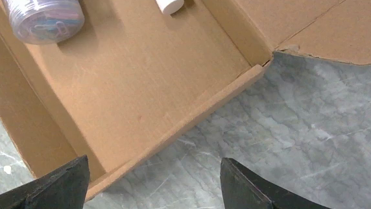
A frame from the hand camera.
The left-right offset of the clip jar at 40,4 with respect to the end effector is 9.0 centimetres left.
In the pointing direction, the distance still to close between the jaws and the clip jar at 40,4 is 12.8 centimetres.
